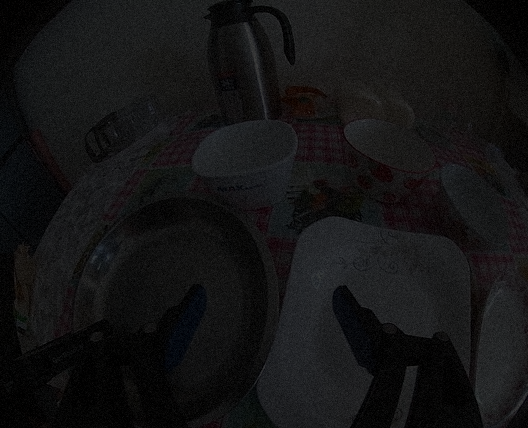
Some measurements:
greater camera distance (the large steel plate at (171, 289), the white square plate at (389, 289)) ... the large steel plate
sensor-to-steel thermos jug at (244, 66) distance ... 258 millimeters
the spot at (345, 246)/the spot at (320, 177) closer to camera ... the spot at (345, 246)
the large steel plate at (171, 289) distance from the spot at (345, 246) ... 165 millimeters
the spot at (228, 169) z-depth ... 256 millimeters
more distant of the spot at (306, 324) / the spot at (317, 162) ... the spot at (317, 162)
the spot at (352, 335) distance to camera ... 76 millimeters
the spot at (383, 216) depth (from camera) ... 196 millimeters
